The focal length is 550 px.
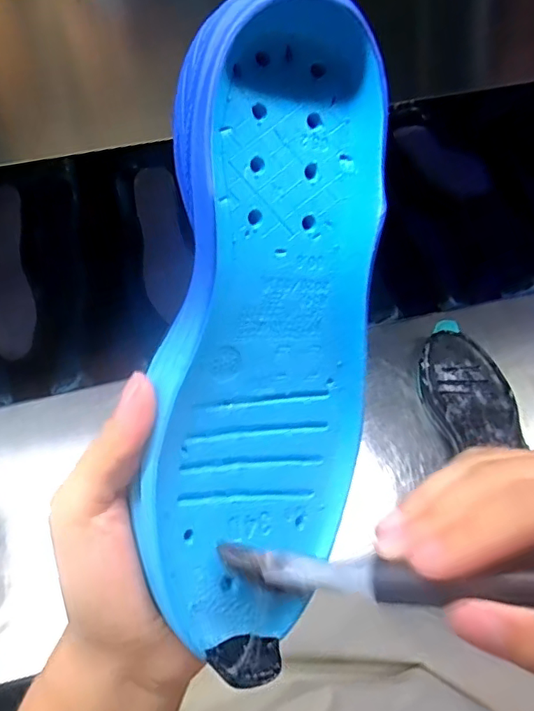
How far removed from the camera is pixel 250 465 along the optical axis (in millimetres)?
224

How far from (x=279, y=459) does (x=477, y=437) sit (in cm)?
37.8

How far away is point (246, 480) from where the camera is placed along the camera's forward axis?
223 mm

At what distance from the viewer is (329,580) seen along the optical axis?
0.643 feet

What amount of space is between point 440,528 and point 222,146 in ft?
0.482

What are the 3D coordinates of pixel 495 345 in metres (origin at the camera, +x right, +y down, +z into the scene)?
(0.252, -0.014, 0.613)

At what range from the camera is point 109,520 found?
0.197m

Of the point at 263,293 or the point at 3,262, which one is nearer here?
the point at 263,293

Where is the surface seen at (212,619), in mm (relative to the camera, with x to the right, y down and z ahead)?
(-20, 94, 213)

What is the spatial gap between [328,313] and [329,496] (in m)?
0.076

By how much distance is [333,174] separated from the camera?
205 mm

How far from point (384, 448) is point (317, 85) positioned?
43.0 centimetres

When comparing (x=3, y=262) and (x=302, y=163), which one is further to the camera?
(x=3, y=262)

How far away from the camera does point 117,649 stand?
0.203 metres

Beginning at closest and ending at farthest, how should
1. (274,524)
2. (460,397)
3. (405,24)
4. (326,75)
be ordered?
(326,75), (274,524), (460,397), (405,24)

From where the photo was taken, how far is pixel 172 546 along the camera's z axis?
0.205 metres

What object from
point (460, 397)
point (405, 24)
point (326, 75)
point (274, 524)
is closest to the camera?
point (326, 75)

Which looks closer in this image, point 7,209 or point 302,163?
point 302,163

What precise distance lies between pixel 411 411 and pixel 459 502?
1.304 feet

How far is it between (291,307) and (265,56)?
95 millimetres

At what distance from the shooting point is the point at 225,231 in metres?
0.194

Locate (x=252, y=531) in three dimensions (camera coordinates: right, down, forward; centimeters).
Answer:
(-0.6, 6.7, 22.3)

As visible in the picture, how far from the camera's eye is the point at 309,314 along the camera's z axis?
21.9 cm
